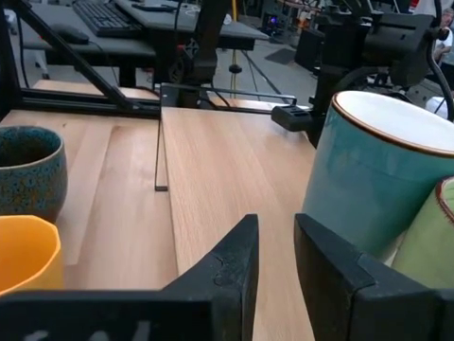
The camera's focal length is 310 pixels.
Your fingertips get to the blue mug at 392,148 if you move the hand 6.9 cm right, 0.8 cm up and 7.0 cm forward.
In this image, the patterned mug at 9,157 sits on the gripper's left.
To be level with the patterned mug at 9,157, the gripper must still advance 26.9 cm.
